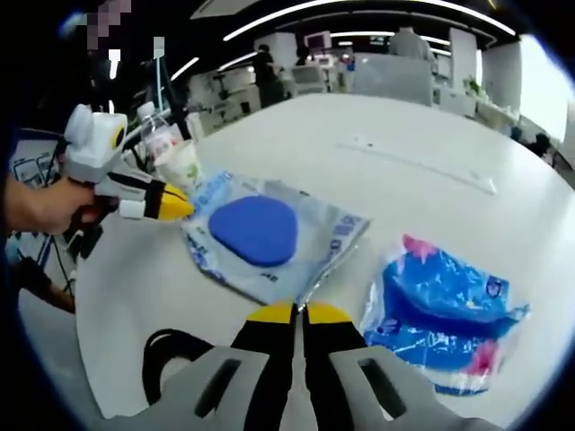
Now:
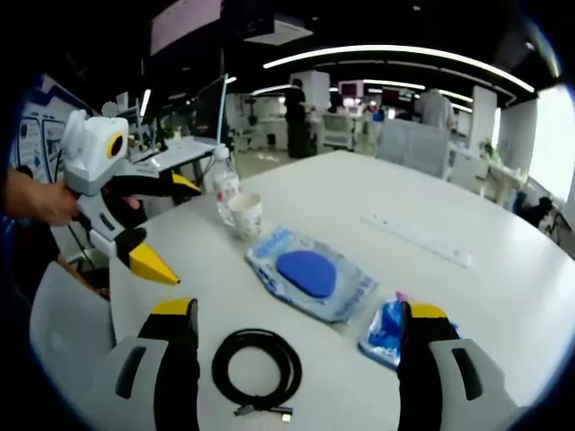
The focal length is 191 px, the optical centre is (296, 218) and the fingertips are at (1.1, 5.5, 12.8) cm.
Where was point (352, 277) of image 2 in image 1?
[323, 224]
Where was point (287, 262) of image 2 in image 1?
[220, 218]
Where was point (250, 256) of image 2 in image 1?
[180, 220]
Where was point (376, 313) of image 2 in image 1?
[372, 286]
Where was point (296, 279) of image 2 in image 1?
[233, 243]
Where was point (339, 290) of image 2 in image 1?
[302, 251]
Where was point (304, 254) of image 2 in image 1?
[248, 202]
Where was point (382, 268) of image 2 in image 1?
[374, 201]
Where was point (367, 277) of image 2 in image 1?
[347, 217]
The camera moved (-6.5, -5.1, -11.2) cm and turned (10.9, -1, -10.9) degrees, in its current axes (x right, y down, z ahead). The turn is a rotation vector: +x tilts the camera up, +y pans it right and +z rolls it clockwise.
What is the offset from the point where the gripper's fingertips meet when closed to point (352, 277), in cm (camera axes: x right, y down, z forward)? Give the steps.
In image 1: (323, 224)
Lens distortion: too large to triangulate
Estimated depth ≈ 28.2 cm
Right of the camera ≈ 8.9 cm
Down from the camera ≈ 9.3 cm
From the fingertips = (right, down, depth) - fingertips = (8.9, 9.3, 28.2) - (1.1, 5.5, 12.8) = (7.8, 3.8, 15.4) cm
Between the fingers? no
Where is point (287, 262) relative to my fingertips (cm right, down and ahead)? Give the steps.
In image 1: (220, 218)
Lens distortion: small
Without the rotation = (220, 218) rotated by (-10.9, 1, 10.9) degrees = (221, 240)
Parallax in x = 221 - 287 = -66 px
Pixels from centre = 221 - 296 = -75 px
Depth = (focal length × move right - pixels from centre × move ahead) / parallax = (191 × (-6.5) - (-75) × (-11.2)) / (-66) = (-1241.5 - 840) / (-66) = -2081.5 / (-66) = 31.5 cm
Right of the camera ≈ -1.6 cm
Down from the camera ≈ 7.4 cm
From the fingertips = (right, down, depth) - fingertips = (-1.6, 7.4, 31.5) - (1.1, 5.5, 12.8) = (-2.7, 1.9, 18.7) cm
Between the fingers? no
